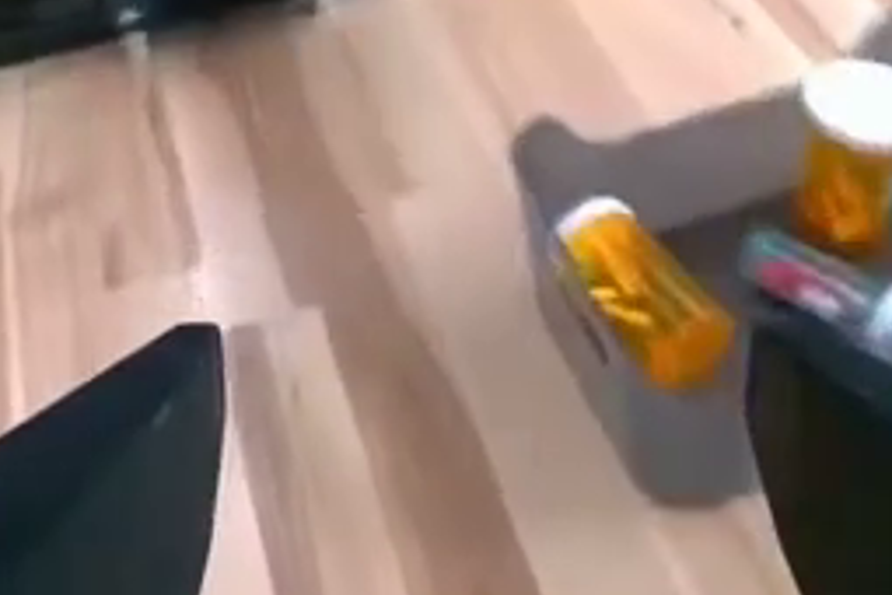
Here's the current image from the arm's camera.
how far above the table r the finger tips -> roughly 28.9 cm
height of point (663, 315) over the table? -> roughly 3.8 cm
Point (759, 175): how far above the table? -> roughly 1.9 cm
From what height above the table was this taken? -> roughly 38.0 cm
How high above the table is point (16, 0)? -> roughly 1.8 cm
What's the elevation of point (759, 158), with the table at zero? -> roughly 2.9 cm
